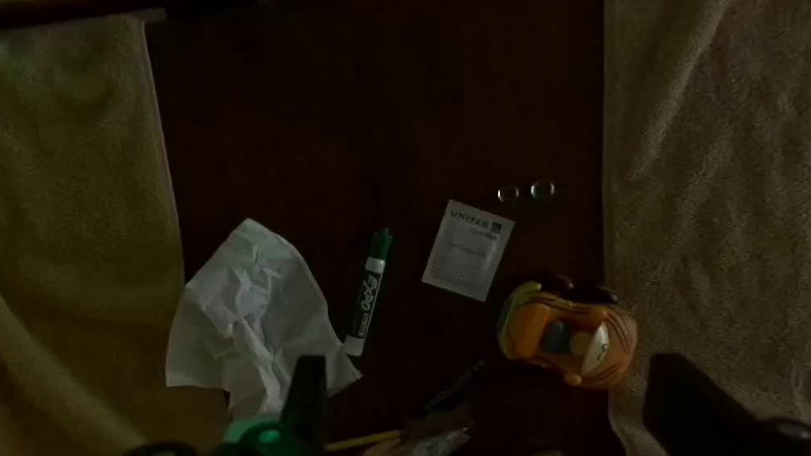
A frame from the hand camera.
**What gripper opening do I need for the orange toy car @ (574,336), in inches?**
3.1 inches

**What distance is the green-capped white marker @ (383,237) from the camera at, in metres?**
0.542 metres

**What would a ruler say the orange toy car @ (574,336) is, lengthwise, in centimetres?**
11.6 centimetres

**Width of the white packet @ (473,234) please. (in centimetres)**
6.2 centimetres

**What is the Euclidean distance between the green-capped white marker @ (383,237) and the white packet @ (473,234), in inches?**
3.3 inches

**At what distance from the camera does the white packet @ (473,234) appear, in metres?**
0.550 metres

